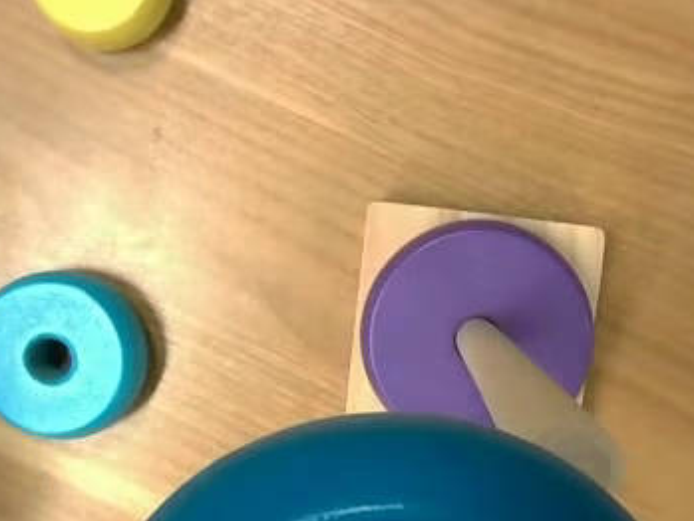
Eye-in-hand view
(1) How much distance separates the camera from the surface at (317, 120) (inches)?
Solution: approximately 11.4 in
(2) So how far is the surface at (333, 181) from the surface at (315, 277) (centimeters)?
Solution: approximately 3.6 cm
